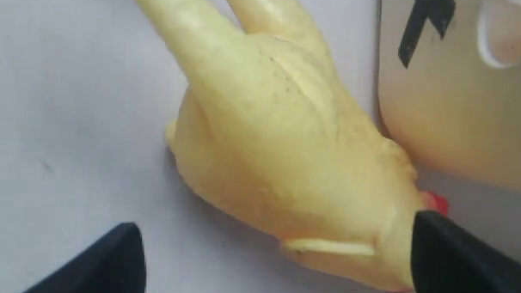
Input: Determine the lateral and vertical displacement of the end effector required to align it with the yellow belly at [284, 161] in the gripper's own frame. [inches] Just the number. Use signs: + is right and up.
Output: (0.1, 0.7)
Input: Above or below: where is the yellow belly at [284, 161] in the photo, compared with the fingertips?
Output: Above
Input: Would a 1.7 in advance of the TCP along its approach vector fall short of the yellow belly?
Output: No
